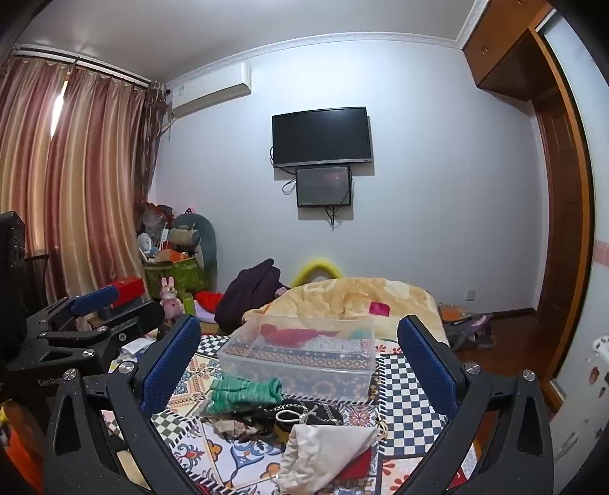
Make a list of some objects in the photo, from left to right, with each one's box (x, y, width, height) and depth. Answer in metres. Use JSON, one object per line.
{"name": "striped curtain", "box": [134, 81, 34, 131], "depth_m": 1.740}
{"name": "green storage bin", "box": [144, 257, 64, 43], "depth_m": 1.713}
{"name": "white air conditioner", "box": [172, 62, 79, 56], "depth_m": 1.589}
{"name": "green knitted sock", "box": [206, 375, 76, 40], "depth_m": 0.276}
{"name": "dark purple garment", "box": [215, 259, 67, 75], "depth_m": 1.113}
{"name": "clear plastic box", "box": [217, 315, 158, 86], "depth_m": 0.446}
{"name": "yellow floral blanket", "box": [244, 278, 203, 65], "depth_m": 0.905}
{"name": "black flat screen television", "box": [272, 107, 99, 60], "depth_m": 1.525}
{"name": "small black monitor", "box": [296, 166, 56, 41], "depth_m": 1.617}

